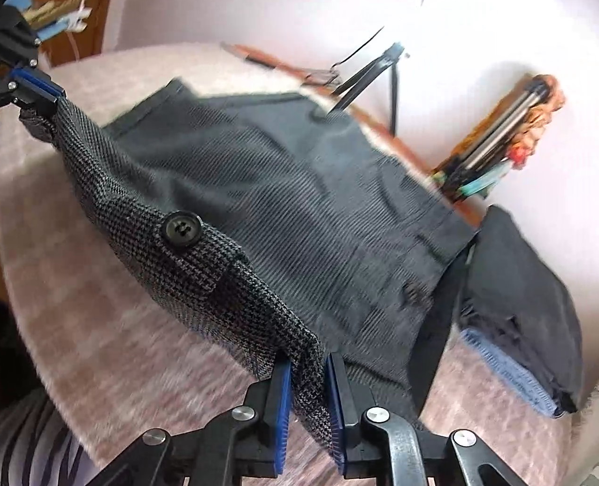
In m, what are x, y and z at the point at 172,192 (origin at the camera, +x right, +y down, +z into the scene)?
(-0.097, -0.041, 0.206)

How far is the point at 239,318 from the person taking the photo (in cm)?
11.3

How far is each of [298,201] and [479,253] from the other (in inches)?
9.51

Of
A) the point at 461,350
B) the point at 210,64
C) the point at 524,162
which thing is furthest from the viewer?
the point at 210,64

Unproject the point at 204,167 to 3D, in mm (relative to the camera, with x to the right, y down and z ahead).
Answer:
(-81, -67, 235)

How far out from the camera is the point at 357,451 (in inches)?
2.40

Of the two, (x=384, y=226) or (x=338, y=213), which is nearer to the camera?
(x=338, y=213)

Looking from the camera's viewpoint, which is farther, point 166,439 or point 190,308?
point 190,308

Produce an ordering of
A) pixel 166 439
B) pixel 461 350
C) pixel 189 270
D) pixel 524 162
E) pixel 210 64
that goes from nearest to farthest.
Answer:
pixel 166 439, pixel 189 270, pixel 461 350, pixel 524 162, pixel 210 64

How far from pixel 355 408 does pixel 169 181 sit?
0.207 metres

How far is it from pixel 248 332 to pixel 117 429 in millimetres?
112

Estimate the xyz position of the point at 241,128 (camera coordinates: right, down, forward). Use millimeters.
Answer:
(-58, -117, 272)

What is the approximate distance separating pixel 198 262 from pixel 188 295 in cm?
1.5

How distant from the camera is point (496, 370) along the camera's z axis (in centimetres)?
26.6

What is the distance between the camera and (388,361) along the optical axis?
7.70 inches

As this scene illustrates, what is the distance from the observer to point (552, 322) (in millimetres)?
261

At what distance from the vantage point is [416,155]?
1.819ft

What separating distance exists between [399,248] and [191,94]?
0.953 ft

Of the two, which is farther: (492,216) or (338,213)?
(492,216)

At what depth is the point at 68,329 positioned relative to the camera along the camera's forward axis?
0.140m

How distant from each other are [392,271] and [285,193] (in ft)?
0.387

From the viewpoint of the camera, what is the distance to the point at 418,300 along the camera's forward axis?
0.246 meters

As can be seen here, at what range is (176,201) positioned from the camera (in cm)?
20.4
